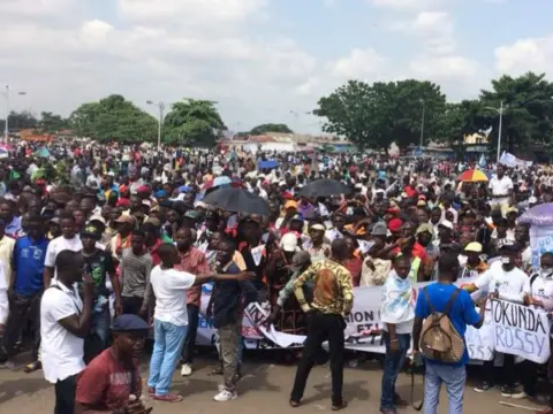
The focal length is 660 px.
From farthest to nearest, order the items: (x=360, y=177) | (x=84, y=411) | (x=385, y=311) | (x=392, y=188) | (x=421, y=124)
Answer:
(x=421, y=124) → (x=360, y=177) → (x=392, y=188) → (x=385, y=311) → (x=84, y=411)

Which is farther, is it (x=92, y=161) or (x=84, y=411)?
(x=92, y=161)

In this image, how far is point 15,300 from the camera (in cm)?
698

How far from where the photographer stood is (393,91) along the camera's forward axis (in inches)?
2929

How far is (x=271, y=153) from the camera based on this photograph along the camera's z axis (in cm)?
5189

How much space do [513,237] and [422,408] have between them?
4235 mm

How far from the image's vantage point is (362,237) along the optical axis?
9.16m

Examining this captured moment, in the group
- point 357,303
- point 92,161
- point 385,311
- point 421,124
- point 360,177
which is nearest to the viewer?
point 385,311

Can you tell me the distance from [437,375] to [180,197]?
9.04 m

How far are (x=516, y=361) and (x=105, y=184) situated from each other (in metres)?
11.8

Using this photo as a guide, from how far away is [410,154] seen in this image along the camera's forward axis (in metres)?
72.0

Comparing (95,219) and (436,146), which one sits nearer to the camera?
(95,219)

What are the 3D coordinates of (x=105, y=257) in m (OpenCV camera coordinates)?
(-1.64, 0.48, 6.30)

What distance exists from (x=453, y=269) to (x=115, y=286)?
3.20 m

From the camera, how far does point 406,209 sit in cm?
1154

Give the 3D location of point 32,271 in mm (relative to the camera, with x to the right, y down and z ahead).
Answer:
(-2568, 686, 6887)

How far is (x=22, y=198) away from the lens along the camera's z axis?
33.8 ft

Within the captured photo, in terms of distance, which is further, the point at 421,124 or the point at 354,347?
the point at 421,124

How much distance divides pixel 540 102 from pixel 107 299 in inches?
2215

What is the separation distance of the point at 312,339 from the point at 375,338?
1690mm

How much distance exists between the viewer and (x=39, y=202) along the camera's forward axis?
9.56 meters

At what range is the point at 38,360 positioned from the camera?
709 cm

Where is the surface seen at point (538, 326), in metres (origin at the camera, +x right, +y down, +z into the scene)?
(2.51, 1.14, 6.44)
